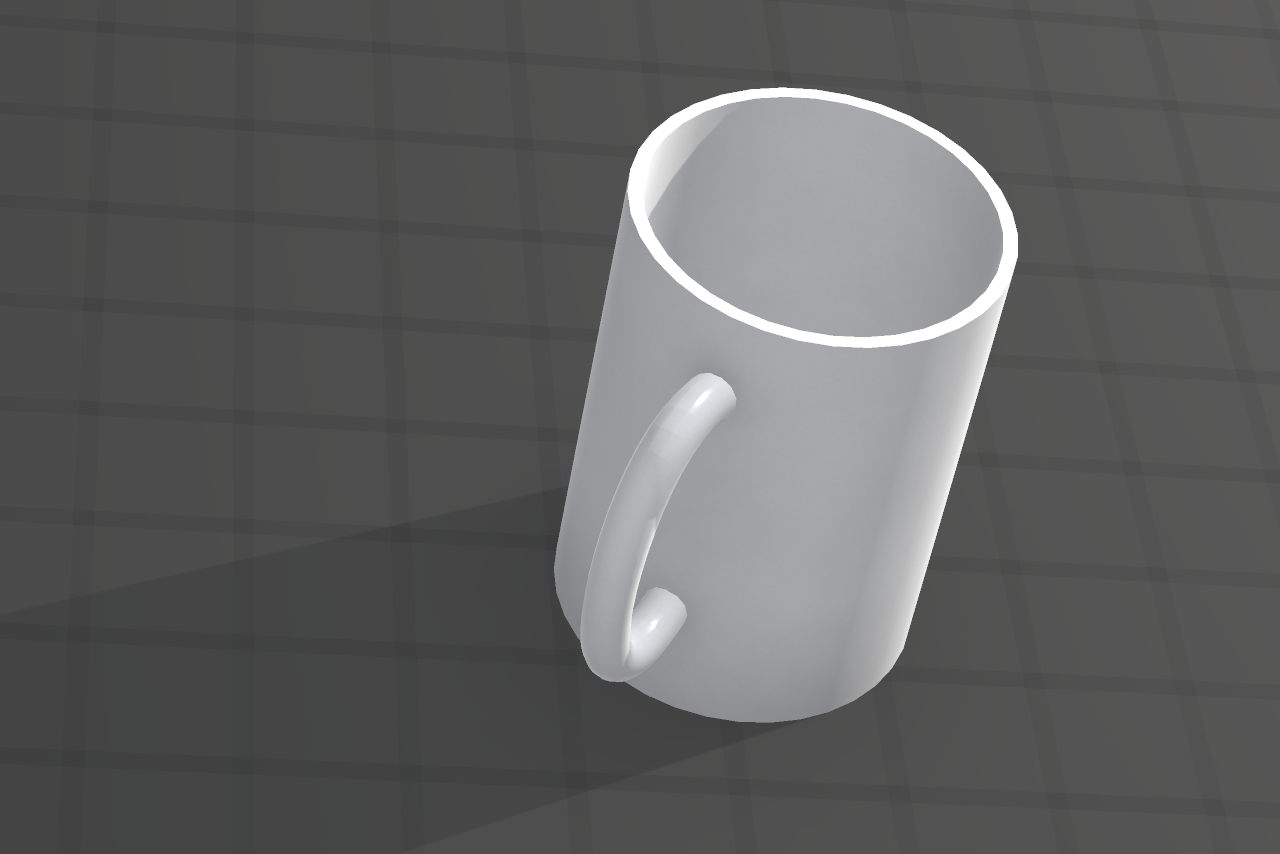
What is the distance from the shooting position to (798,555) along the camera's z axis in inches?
29.40

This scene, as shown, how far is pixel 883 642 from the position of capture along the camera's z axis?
78.3cm

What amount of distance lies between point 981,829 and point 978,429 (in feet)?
0.397

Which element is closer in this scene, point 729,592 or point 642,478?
point 642,478

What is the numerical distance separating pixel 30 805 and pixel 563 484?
149mm

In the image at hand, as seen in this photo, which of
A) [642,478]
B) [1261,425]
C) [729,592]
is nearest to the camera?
[642,478]

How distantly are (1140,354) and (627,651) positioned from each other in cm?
20.4

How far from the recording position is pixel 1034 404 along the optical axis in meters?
0.867

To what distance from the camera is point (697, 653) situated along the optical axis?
76.8cm

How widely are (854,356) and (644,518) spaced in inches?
1.98

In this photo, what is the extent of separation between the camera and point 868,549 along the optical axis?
2.467 feet

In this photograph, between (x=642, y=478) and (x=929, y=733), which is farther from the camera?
(x=929, y=733)

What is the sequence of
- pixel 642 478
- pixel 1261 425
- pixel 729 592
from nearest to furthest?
pixel 642 478 < pixel 729 592 < pixel 1261 425

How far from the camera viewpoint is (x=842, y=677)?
78.0 cm

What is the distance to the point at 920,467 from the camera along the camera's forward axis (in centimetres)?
74.3

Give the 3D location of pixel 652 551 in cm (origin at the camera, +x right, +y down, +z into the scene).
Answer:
(0.3, 2.5, 75.7)

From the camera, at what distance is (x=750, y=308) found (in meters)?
0.801

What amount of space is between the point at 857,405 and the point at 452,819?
4.66 inches

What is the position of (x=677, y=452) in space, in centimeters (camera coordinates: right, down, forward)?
(0.7, 0.5, 70.6)

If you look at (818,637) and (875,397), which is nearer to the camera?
(875,397)

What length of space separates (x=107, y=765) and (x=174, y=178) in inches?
7.19

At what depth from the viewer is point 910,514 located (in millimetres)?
753

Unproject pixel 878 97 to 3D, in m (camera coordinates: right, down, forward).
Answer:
(0.060, -0.083, 0.942)
